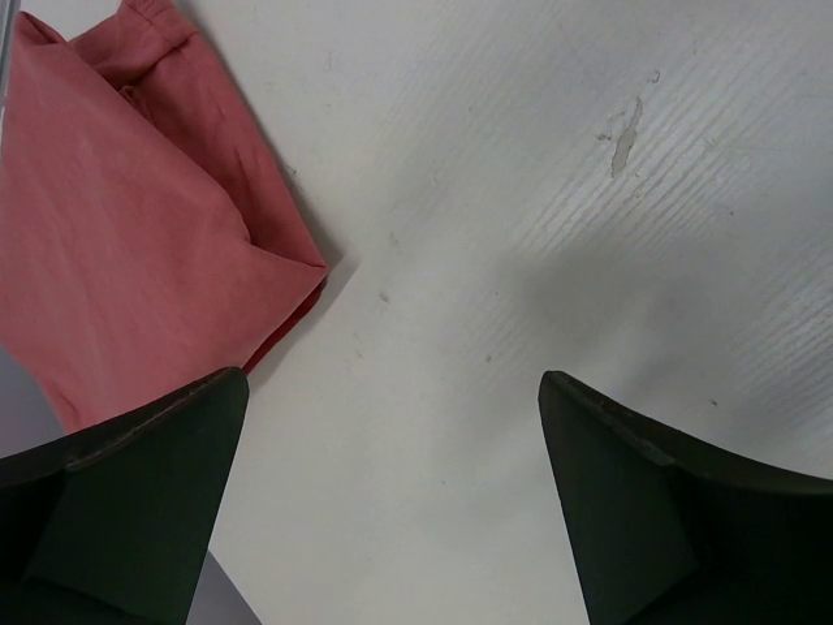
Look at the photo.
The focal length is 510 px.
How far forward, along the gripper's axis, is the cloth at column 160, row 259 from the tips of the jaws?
approximately 0.104 meters
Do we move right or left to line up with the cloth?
left
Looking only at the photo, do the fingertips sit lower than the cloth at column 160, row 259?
yes
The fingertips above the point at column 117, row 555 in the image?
yes
